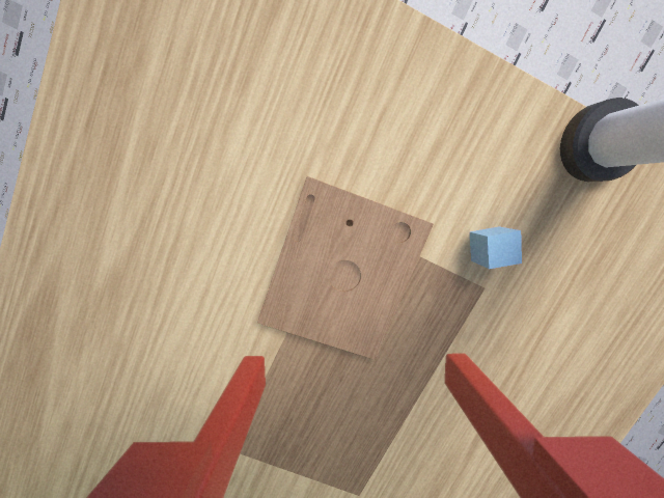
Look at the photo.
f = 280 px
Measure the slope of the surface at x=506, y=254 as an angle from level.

0°.

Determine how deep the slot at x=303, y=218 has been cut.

0.5 cm.

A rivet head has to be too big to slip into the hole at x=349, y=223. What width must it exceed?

0.9 cm.

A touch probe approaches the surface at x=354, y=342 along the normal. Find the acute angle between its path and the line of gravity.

0°.

